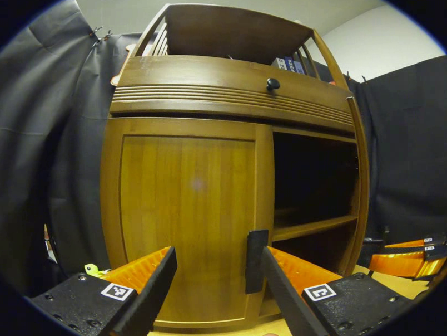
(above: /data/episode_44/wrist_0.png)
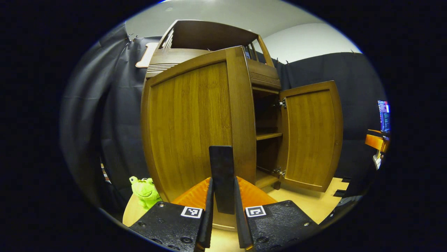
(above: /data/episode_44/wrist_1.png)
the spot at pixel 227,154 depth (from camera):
11.3 cm
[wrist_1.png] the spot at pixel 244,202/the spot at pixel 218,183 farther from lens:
the spot at pixel 218,183
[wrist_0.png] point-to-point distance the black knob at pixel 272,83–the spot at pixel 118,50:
91.4 cm
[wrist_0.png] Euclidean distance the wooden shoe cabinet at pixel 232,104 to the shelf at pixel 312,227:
30.1 cm
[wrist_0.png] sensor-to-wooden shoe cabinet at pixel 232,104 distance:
27.3 cm
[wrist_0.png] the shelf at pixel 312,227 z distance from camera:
30.4 cm
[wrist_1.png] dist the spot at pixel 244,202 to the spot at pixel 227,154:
5.8 cm
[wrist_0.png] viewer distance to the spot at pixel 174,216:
24.0 cm
